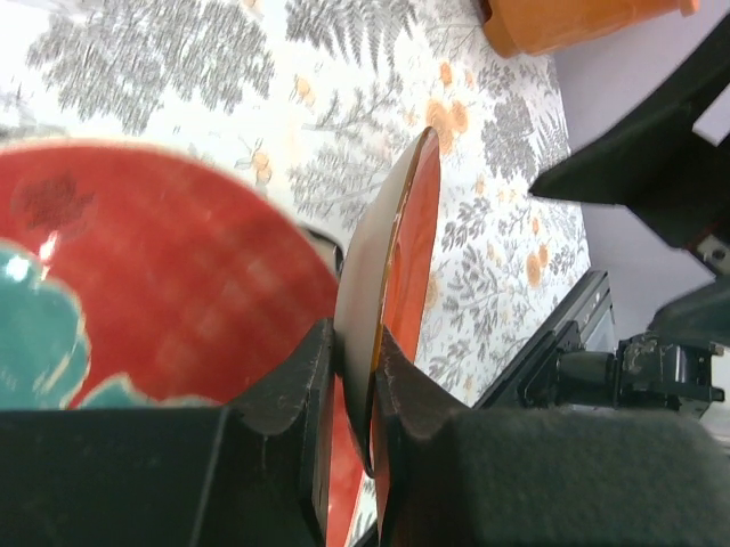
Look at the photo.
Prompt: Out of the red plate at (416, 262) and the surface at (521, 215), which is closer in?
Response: I'd say the red plate at (416, 262).

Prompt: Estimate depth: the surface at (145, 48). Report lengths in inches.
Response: About 7.7 in from the camera.

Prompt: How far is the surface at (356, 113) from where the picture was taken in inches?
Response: Close to 11.8 in.

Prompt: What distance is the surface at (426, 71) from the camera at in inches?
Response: 14.5 in, roughly.

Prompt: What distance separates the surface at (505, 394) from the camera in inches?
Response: I'd estimate 16.8 in.

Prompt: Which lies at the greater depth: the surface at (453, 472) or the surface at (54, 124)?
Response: That would be the surface at (54, 124).

